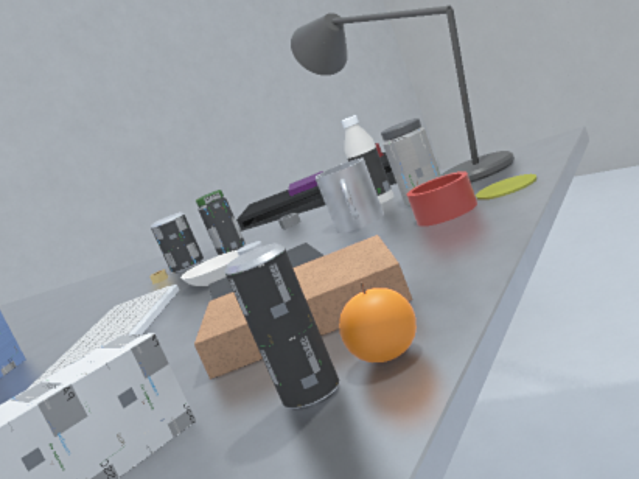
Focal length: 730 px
| the jar seen at (409, 156) depth from viewpoint | 119.0 centimetres. |
| depth to the mug seen at (350, 196) | 118.4 centimetres. |
| the point at (0, 321) observed depth | 122.4 centimetres. |
| the point at (164, 431) camera distance | 64.7 centimetres. |
| the point at (64, 333) depth from viewpoint | 134.6 centimetres. |
| the point at (391, 156) depth value | 120.8 centimetres. |
